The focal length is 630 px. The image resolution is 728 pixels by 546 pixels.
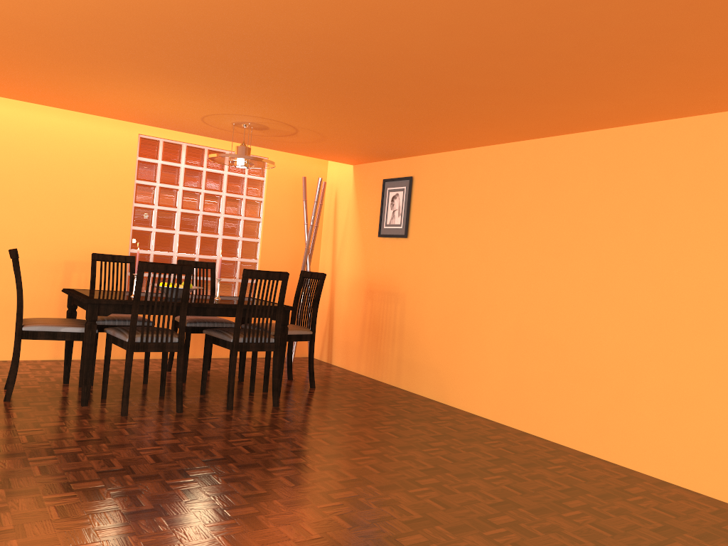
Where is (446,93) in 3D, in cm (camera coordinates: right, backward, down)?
(38, -294, -84)

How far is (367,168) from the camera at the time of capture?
5183mm

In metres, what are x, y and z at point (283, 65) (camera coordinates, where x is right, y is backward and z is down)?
(-0.35, -2.73, -0.90)

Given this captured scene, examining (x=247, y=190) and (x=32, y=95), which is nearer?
(x=32, y=95)

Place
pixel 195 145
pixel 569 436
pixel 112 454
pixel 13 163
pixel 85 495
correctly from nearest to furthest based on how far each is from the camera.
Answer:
pixel 85 495 → pixel 112 454 → pixel 569 436 → pixel 13 163 → pixel 195 145

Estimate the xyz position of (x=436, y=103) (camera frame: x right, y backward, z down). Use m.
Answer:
(0.36, -3.13, -0.84)

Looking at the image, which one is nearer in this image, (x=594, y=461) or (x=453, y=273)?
(x=594, y=461)

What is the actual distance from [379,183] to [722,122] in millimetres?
2637

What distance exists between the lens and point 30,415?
3097mm

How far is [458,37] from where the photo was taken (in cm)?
222

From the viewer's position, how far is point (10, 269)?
4.35m

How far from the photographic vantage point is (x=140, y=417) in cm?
324

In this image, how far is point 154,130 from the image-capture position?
4.83 m

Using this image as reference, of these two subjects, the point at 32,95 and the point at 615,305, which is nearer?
the point at 615,305

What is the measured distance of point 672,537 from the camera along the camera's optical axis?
2.29 metres

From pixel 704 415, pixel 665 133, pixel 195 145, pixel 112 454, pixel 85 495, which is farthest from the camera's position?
pixel 195 145

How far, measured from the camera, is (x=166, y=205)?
194 inches

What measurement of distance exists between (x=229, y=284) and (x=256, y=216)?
62 centimetres

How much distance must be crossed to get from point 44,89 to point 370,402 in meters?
2.69

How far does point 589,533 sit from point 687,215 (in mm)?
1558

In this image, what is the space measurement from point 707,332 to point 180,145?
153 inches

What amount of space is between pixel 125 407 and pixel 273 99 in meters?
1.78

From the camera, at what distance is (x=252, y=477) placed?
8.25 feet
